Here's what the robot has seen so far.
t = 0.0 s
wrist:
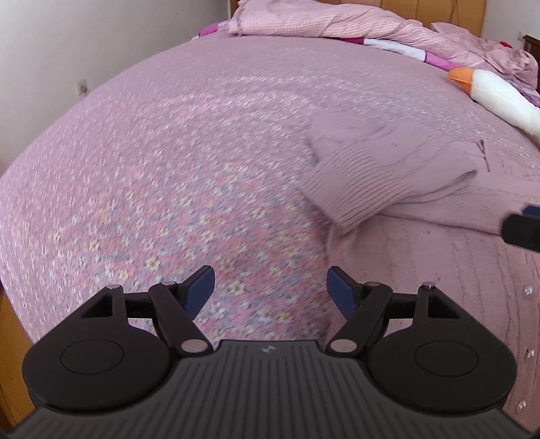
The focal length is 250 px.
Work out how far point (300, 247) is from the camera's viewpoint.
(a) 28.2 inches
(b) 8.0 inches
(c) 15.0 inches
(b) 8.0 inches
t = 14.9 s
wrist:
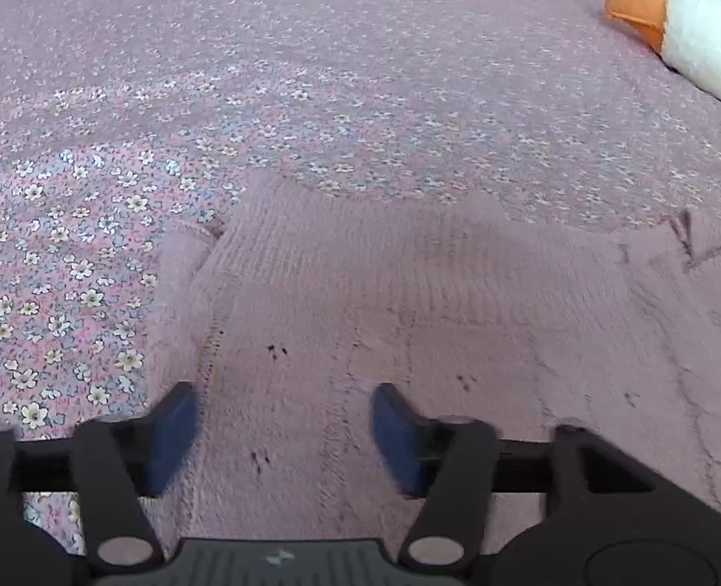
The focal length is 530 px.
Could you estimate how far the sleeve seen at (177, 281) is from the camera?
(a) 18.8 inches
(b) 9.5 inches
(b) 9.5 inches
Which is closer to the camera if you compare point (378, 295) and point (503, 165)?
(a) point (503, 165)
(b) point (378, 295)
(b) point (378, 295)
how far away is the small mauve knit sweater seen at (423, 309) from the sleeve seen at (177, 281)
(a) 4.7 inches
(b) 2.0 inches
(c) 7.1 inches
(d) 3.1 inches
(a) 4.7 inches
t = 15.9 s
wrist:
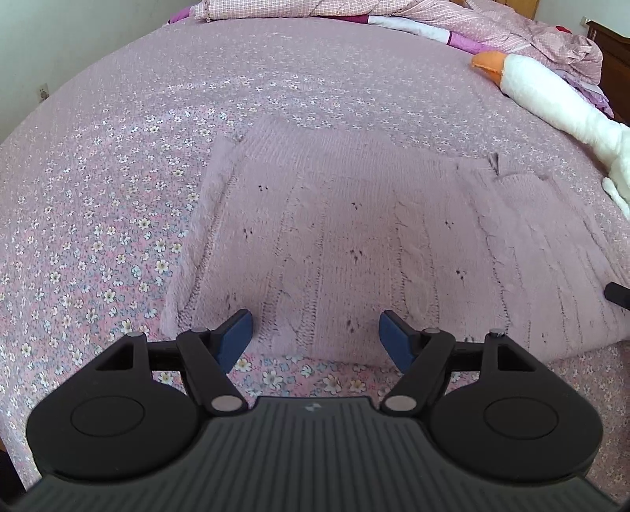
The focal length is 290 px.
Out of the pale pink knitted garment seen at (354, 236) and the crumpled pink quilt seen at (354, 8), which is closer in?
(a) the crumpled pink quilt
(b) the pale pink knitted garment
(b) the pale pink knitted garment
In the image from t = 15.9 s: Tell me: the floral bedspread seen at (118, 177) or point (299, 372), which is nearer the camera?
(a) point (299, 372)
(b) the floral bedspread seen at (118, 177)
(a) point (299, 372)
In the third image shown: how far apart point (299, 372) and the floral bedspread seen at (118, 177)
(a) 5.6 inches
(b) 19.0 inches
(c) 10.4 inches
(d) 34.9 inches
(c) 10.4 inches
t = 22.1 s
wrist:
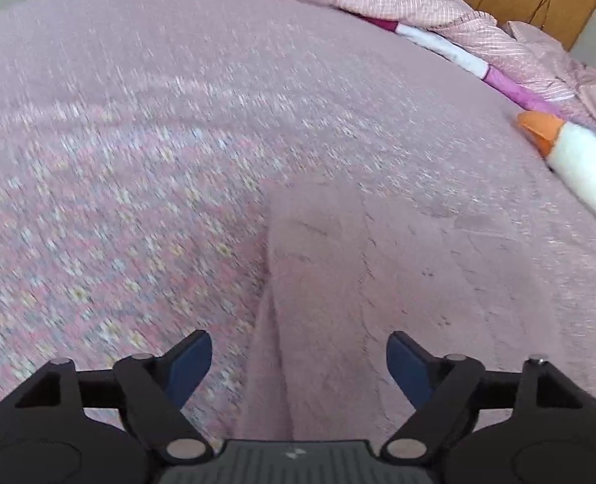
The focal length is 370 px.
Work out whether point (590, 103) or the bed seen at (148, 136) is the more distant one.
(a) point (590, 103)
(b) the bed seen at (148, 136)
(a) point (590, 103)
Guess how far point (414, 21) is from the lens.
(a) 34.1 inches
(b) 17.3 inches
(a) 34.1 inches
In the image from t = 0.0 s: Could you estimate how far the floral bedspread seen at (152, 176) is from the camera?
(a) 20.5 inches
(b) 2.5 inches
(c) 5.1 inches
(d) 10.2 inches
(d) 10.2 inches
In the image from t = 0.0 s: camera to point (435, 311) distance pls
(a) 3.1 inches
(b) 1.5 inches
(a) 3.1 inches
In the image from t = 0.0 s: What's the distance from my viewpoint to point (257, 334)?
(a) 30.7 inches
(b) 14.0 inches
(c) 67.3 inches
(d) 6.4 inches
(d) 6.4 inches
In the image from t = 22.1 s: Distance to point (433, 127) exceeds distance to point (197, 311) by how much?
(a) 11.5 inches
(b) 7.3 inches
(a) 11.5 inches
